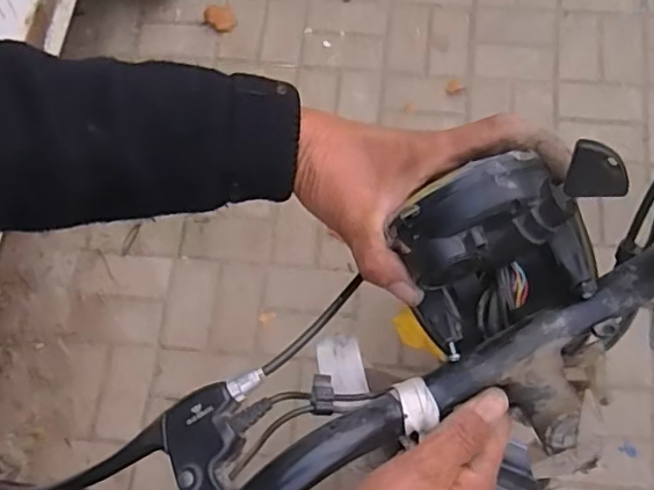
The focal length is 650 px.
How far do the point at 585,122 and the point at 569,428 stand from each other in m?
1.324

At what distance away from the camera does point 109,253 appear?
1495 millimetres

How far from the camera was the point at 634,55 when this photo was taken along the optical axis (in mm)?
1518

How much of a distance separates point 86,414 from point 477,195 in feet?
4.079

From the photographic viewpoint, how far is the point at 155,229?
1.516 meters

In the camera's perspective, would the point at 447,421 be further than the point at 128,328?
No

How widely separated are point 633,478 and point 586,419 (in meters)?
1.043

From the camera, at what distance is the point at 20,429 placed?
135.0 cm

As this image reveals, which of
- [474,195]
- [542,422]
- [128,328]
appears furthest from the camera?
[128,328]

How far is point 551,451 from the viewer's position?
32.1 centimetres

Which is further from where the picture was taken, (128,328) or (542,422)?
(128,328)

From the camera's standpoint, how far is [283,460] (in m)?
0.302

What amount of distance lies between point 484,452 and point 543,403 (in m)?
0.042

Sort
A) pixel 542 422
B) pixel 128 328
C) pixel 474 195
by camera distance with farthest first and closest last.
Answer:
1. pixel 128 328
2. pixel 542 422
3. pixel 474 195

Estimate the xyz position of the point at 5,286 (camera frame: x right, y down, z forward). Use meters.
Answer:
(-0.697, 0.096, 1.464)

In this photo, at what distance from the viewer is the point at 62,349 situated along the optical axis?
1.418m

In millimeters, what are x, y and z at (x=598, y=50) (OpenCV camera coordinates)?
(650, -461, 1546)

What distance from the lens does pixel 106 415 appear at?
4.373 feet

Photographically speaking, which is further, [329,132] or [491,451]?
[329,132]

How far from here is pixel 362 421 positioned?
1.025 feet

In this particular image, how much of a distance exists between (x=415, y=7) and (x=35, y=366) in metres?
1.225

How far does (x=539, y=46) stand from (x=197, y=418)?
4.906 ft

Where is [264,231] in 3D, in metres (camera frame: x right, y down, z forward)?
(-0.140, -0.028, 1.512)
